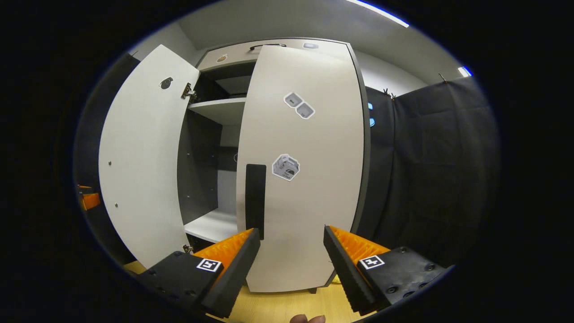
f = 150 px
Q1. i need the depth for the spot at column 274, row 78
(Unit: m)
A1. Around 0.282 m.

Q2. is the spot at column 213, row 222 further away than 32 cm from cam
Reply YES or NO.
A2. YES.

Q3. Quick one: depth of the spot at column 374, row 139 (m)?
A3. The depth is 0.922 m.

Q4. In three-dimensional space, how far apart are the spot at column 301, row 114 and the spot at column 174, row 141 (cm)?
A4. That's roughly 34.6 cm.

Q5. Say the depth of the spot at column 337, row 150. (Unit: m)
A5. I'd say 0.287 m.

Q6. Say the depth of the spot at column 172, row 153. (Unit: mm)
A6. Around 301 mm.

